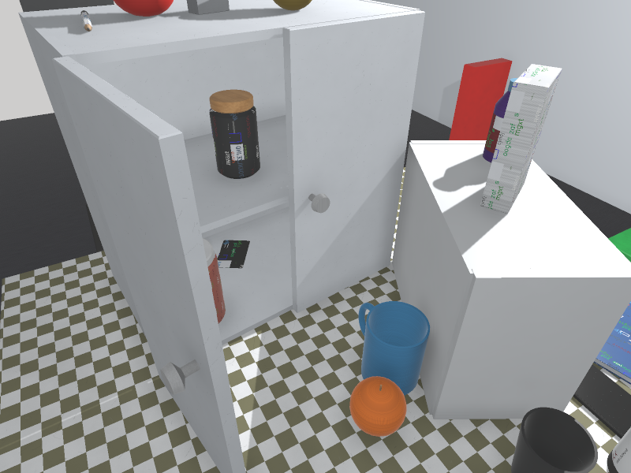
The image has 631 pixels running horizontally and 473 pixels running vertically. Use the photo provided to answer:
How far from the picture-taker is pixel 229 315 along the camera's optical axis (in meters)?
0.707

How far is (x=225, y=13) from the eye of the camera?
21.45 inches

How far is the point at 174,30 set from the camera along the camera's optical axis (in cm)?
45.9

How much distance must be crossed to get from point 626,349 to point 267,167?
617mm

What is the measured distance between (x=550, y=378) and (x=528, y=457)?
0.106 m

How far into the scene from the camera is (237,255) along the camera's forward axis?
836 millimetres

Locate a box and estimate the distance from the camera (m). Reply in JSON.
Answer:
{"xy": [519, 135], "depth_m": 0.467}

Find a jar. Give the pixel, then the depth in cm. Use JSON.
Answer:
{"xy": [235, 133], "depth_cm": 59.2}

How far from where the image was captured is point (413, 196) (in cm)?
66.0

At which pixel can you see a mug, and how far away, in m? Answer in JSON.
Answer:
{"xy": [396, 332], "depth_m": 0.637}

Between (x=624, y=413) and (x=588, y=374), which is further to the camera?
(x=588, y=374)

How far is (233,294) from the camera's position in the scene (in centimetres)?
74.8

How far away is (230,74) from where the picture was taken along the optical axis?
74.7 centimetres

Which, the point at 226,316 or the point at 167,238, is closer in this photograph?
the point at 167,238

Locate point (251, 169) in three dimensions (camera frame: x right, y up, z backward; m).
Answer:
(-0.095, 0.098, -0.634)

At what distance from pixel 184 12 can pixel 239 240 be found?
43.8 cm

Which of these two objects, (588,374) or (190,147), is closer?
(588,374)

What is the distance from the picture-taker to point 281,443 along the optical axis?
0.544m

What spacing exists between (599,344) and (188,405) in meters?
0.480

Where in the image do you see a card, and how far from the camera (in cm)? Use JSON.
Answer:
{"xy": [233, 254], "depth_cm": 83.8}

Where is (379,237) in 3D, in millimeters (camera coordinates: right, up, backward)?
(114, -2, -760)
